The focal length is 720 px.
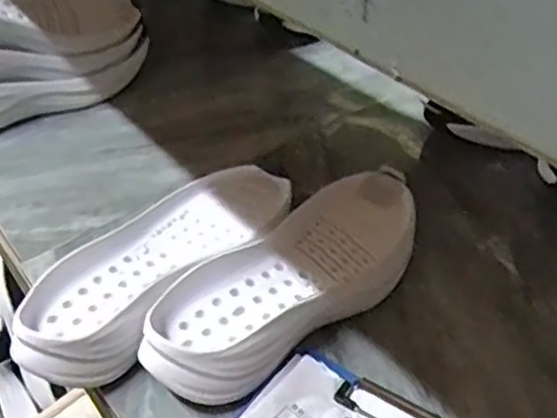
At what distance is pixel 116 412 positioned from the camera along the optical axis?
47.8 cm

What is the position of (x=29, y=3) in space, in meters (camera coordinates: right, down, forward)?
(-0.273, -0.225, 0.783)

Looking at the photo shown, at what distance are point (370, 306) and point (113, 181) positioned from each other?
297 mm

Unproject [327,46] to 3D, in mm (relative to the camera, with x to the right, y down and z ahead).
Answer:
(61, -204, 900)

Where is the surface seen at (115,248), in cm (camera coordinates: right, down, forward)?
(-13.0, 3.1, 56.8)

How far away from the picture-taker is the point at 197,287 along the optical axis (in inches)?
20.47

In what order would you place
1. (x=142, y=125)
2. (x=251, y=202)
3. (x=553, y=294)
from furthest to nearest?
(x=142, y=125) > (x=251, y=202) > (x=553, y=294)

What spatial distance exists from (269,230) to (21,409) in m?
0.730

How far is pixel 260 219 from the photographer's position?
585 millimetres

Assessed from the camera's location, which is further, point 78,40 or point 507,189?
point 78,40

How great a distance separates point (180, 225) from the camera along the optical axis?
1.999 feet

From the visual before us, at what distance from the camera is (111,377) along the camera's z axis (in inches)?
19.38

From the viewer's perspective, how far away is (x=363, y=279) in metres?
0.513

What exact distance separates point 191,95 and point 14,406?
2.060 ft

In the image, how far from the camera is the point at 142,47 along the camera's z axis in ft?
2.769

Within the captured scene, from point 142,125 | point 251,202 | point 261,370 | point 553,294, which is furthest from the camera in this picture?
point 142,125

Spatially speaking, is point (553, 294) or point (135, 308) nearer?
point (135, 308)

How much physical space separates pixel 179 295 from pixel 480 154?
1.153 feet

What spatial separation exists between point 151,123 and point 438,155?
0.976 ft

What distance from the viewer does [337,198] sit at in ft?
1.962

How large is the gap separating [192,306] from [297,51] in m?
0.478

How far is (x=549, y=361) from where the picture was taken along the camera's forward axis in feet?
1.594
